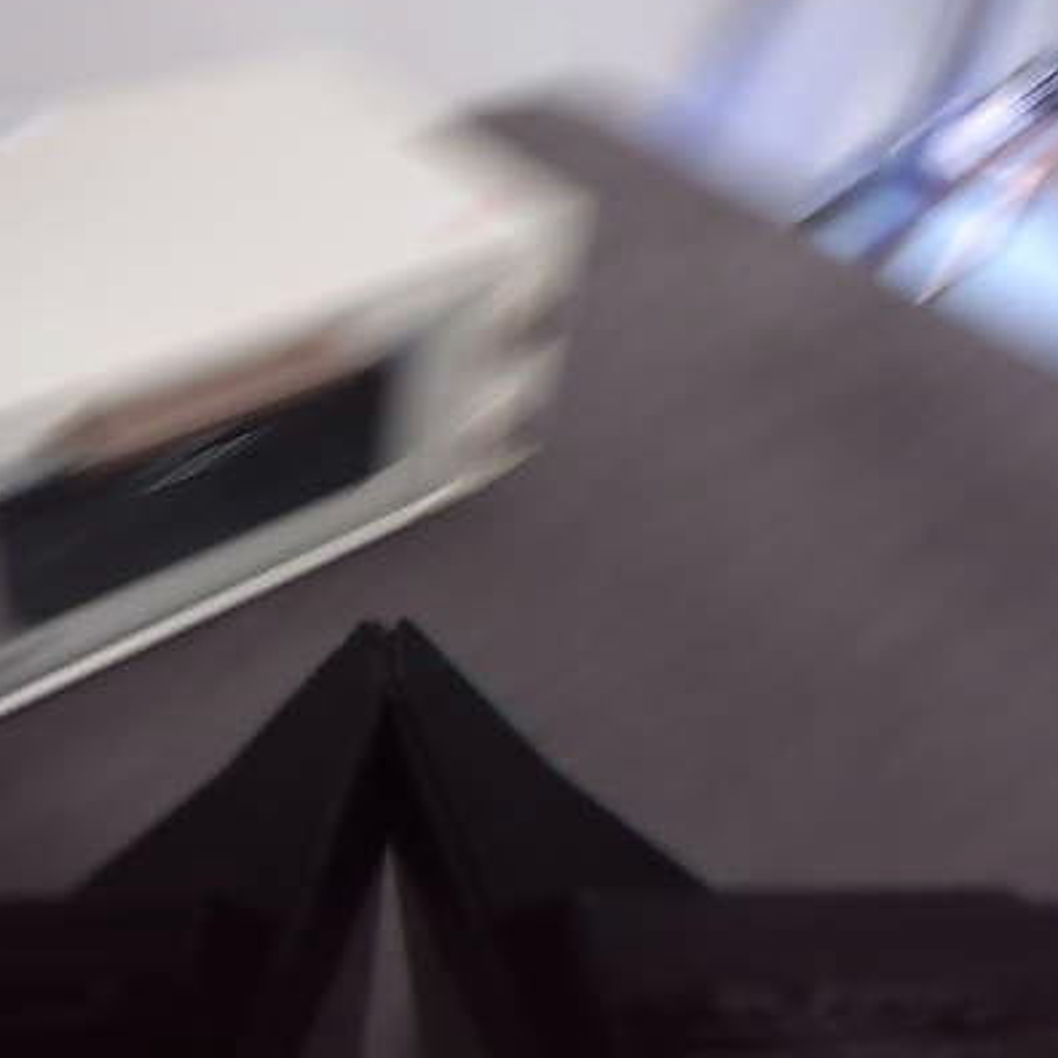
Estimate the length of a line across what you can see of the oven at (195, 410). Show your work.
Physical size ≈ 27.6 cm
Edges: (57, 98), (275, 588)
Size in the image = √((275 − 57)² + (588 − 98)²) = 536 px
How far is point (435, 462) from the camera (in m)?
0.66
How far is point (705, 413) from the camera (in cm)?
82.4
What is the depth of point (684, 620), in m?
0.68
